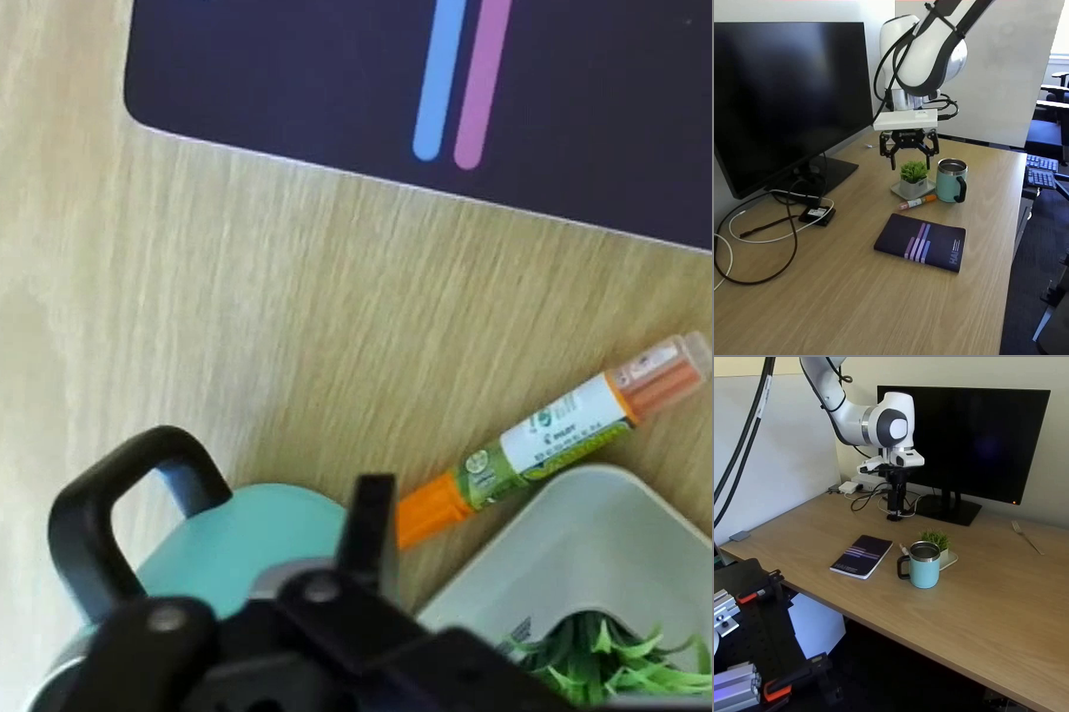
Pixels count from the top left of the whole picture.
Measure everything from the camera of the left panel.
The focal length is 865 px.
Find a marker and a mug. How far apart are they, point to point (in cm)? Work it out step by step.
Marker: at (561, 432), depth ≈ 29.8 cm
Mug: at (257, 533), depth ≈ 29.2 cm
Gap in the image plane ≈ 10.9 cm
Depth gap = 29.8 - 29.2 = 0.6 cm
Total distance = √(gap in the image plane² + depth gap²) = √(10.9² + 0.6²) = 10.9 cm
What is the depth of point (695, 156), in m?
0.274
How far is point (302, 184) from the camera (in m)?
0.292
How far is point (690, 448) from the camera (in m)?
0.309
